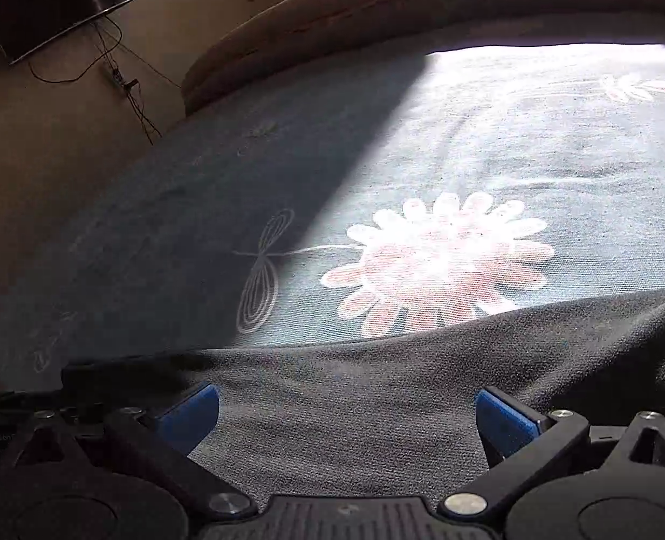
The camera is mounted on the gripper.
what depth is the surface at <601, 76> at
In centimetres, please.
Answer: Around 30.2 cm.
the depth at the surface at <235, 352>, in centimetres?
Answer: Around 23.4 cm.
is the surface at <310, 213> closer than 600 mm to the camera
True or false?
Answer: True.
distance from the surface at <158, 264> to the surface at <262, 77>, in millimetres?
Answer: Around 771 mm.
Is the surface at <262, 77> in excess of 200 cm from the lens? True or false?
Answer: False.
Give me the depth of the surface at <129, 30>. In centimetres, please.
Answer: Around 140.7 cm.
